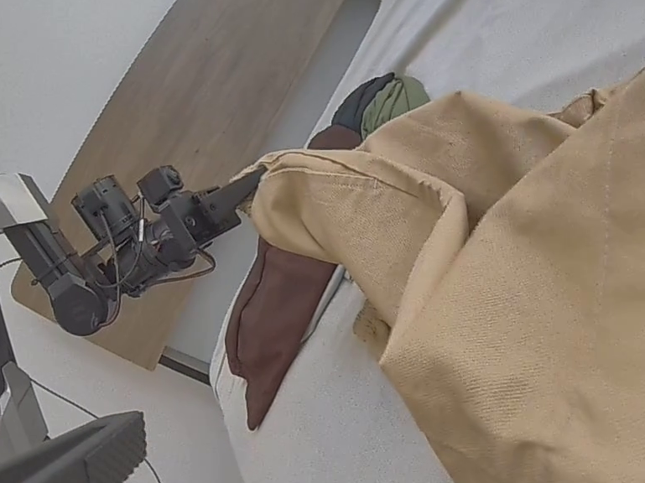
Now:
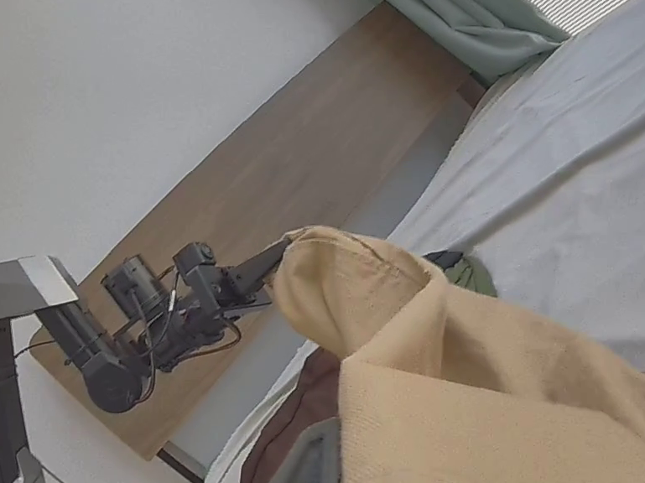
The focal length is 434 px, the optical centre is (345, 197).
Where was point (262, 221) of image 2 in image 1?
[204, 110]
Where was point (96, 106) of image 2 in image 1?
[14, 43]
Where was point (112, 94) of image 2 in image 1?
[28, 26]
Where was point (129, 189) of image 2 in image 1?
[66, 112]
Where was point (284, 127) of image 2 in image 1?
[206, 11]
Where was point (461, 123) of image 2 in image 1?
out of view
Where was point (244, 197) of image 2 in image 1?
[181, 89]
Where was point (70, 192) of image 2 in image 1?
[10, 133]
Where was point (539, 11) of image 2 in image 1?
out of view
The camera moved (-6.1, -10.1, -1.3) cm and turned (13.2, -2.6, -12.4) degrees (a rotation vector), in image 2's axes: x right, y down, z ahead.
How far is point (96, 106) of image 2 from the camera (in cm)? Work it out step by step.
Same point in image 1: (14, 43)
Lens distortion: too large to triangulate
Depth by eye ≈ 105.3 cm
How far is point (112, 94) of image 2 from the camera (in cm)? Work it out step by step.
Same point in image 1: (28, 26)
Lens distortion: too large to triangulate
Depth by eye ≈ 107.9 cm
